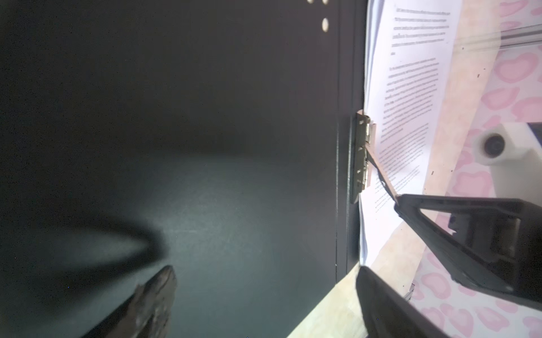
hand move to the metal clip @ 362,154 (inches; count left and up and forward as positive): (-4, 1, 4)
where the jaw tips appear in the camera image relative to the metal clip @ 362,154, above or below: below
